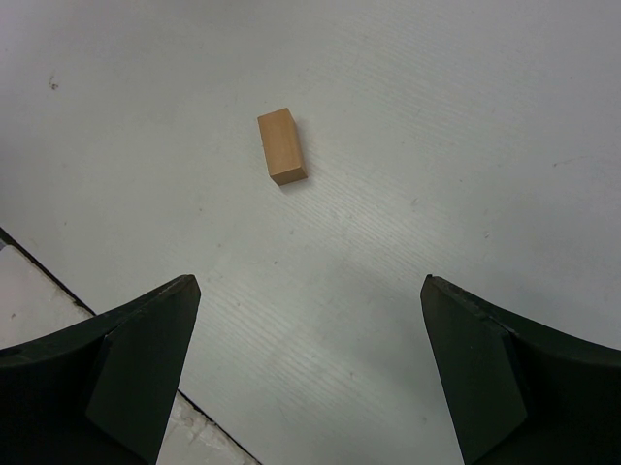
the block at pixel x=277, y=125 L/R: left
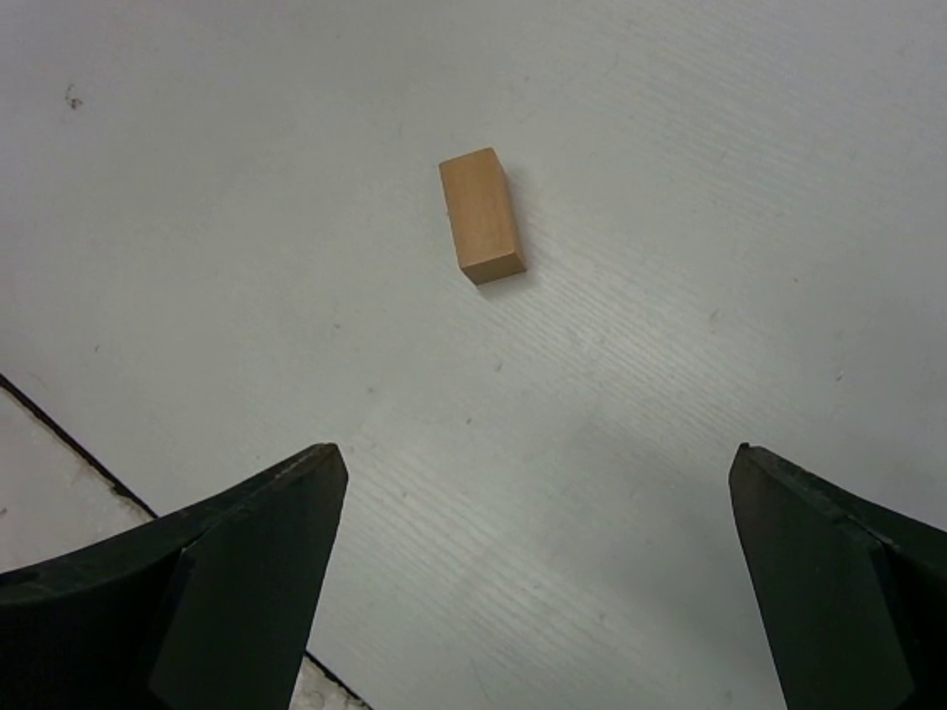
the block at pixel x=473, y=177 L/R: left
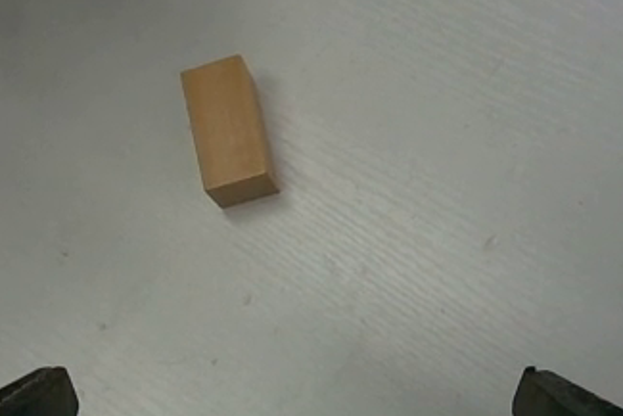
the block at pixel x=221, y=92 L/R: left
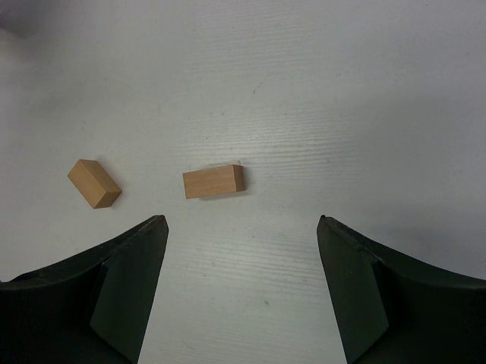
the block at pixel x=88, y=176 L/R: left
